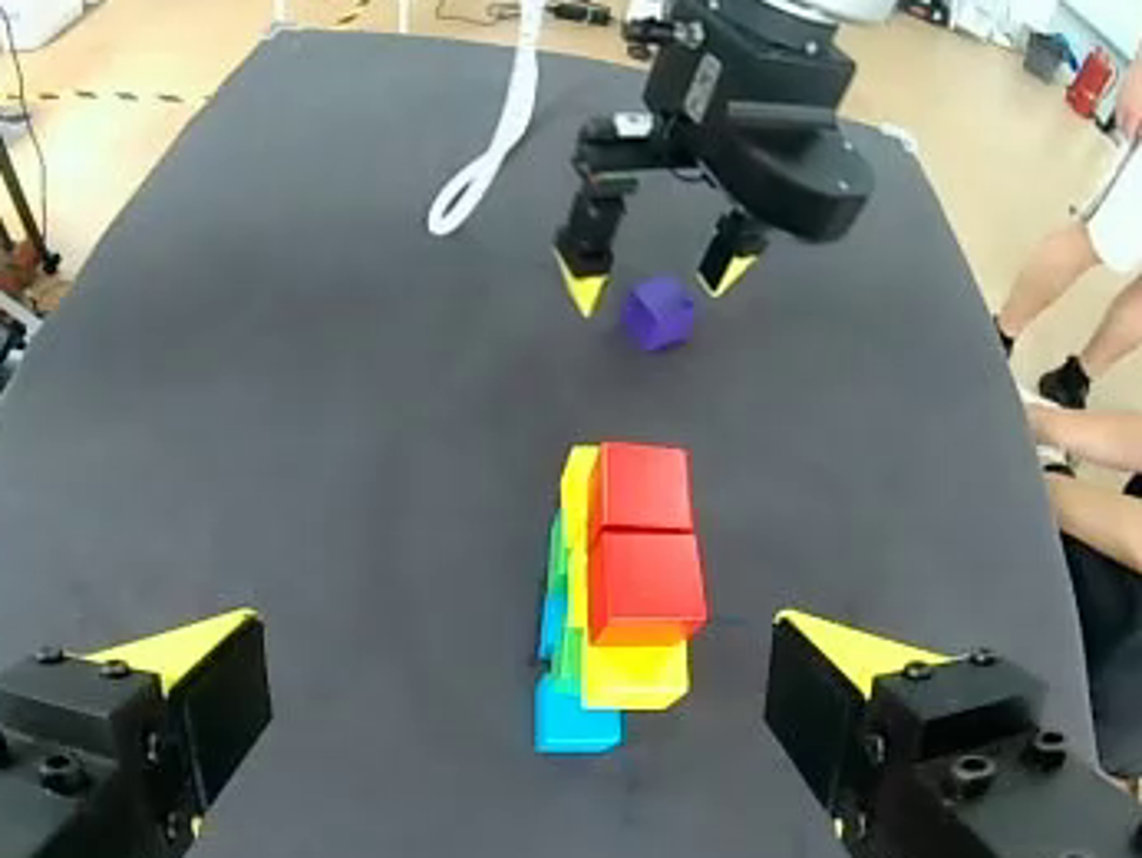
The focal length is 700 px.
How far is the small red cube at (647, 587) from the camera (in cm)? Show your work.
Physical span: about 3.5 cm
Endpoints: (589, 587), (704, 587)
Span in pixels = 704 - 589 = 115 px
Depth = focal length * physical span / span in pixels = 700 * 3.5 / 115 = 21.3 cm
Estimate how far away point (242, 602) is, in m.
0.290
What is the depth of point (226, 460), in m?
0.333
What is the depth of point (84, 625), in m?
0.266
